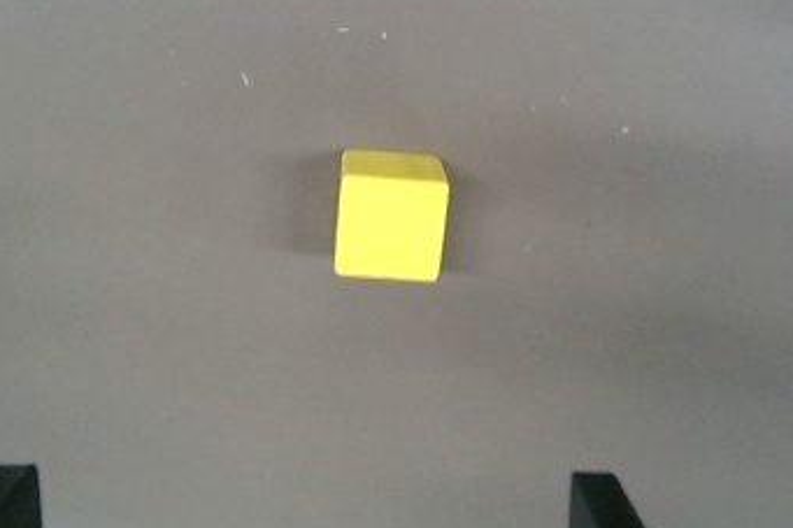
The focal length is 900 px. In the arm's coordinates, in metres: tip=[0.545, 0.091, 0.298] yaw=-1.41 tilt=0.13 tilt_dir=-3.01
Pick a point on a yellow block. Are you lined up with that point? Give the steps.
Yellow block: pixel (396, 196)
Spot straight below the gripper: (347, 141)
Offset right in the image ≈ 0.023 m
Offset up in the image ≈ -0.015 m
Image right, in the arm's axes = (cos(yaw), sin(yaw)) = (cos(-1.41), sin(-1.41)) = (0.160, -0.987)
Image up, in the arm's axes = (-sin(yaw), cos(yaw)) = (0.987, 0.160)
Move = offset right × image right + offset up × image up = 0.023 × (0.160, -0.987) + (-0.015) × (0.987, 0.160) = (-0.011, -0.025) m
New position = tip + move = (0.545, 0.091) + (-0.011, -0.025) = (0.534, 0.066) m
Distance to move = √((-0.011)² + (-0.025)²) = 0.027 m
Lined up (within 0.02 m)? 0.027 ≥ 0.02, so no
